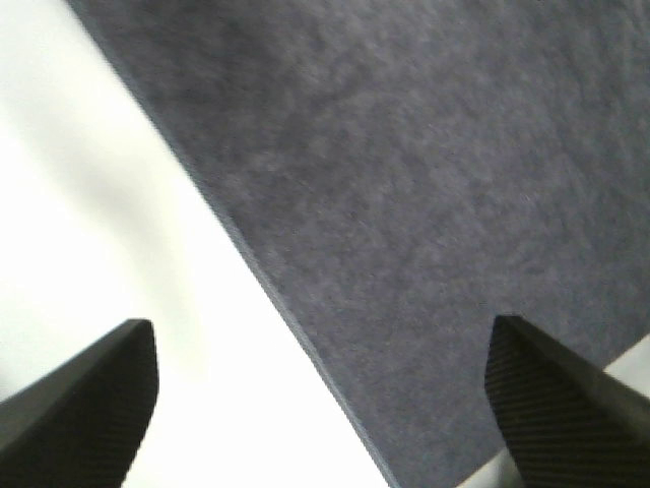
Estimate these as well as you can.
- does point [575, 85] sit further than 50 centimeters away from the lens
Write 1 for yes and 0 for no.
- 0
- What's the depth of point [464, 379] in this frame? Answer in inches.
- Maybe 12.8 inches.
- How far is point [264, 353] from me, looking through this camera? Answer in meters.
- Point [264, 353] sits about 0.288 meters away.
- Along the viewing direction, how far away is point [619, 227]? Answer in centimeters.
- Somewhere near 33.4 centimeters.
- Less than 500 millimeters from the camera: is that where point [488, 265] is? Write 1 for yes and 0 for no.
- 1
